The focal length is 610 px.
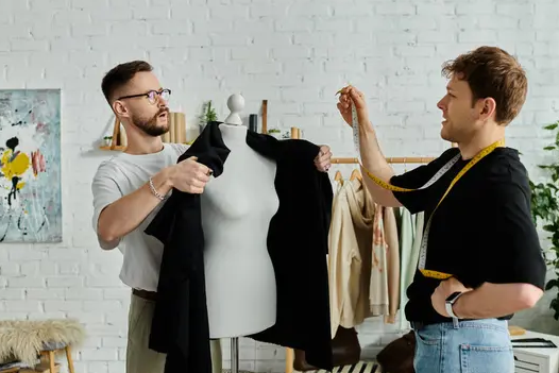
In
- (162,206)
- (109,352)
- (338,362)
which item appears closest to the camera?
(162,206)

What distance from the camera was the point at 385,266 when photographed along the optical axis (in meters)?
3.43

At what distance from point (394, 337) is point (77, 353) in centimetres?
223

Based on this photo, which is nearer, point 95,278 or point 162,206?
point 162,206

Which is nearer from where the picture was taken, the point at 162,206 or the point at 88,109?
the point at 162,206

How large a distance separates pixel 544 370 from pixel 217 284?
2.14 m

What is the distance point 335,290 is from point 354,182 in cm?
65

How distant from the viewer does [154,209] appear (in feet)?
6.66

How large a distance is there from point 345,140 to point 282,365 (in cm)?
161

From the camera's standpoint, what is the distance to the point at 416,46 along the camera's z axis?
401 centimetres

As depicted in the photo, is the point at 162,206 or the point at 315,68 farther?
the point at 315,68

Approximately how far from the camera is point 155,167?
216 centimetres

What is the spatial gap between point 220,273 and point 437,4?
9.16ft

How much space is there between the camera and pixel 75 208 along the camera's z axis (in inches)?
170

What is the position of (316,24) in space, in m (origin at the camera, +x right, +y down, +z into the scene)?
(0.25, -1.08, 4.07)

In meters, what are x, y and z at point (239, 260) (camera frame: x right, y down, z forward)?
(-0.13, 0.24, 1.99)

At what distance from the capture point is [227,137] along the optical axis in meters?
2.07

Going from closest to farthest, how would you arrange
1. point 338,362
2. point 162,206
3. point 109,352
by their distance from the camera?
1. point 162,206
2. point 338,362
3. point 109,352

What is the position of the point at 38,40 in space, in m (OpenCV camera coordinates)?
(-1.68, -1.02, 4.26)

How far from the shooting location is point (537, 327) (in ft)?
13.1

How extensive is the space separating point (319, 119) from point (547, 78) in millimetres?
1521

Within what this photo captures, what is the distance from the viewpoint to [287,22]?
4.09 meters

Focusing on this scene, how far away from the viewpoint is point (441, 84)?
13.1 ft
